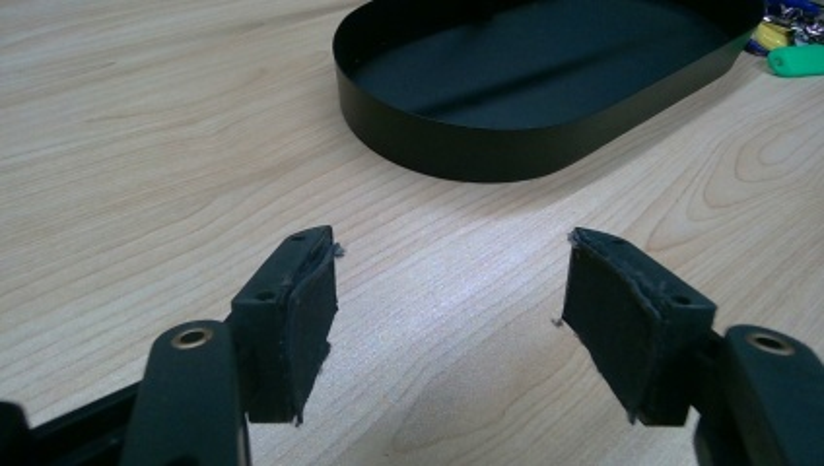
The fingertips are 45 mm off the tabletop.
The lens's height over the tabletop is 136 mm.
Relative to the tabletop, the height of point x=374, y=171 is 0 mm.
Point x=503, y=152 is 18 mm above the tabletop.
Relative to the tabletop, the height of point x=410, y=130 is 23 mm.
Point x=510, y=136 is 26 mm above the tabletop.
